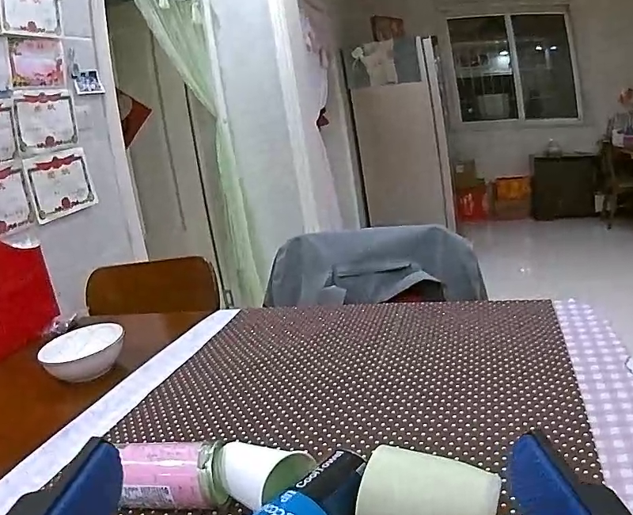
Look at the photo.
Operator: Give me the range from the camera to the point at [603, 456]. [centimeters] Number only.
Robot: 39.2
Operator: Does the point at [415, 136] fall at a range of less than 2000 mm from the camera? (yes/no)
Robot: No
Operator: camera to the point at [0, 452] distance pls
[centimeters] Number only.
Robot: 55.0
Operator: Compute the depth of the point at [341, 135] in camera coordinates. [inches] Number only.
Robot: 135.3
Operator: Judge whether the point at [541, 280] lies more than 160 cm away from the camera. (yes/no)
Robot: Yes
